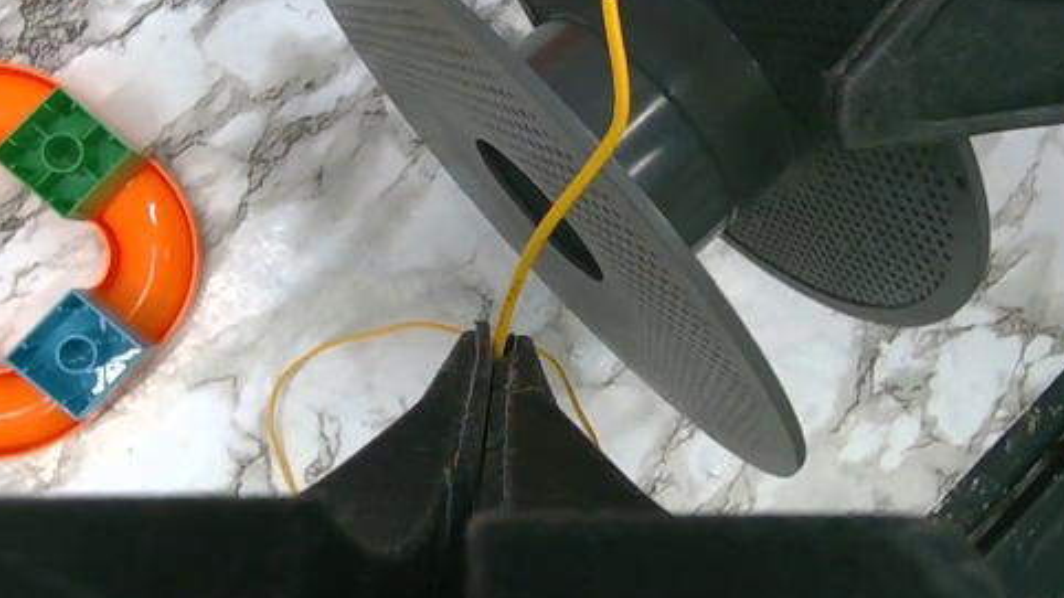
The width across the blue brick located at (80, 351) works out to 34 mm.
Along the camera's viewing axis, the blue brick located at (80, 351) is 290 mm out.
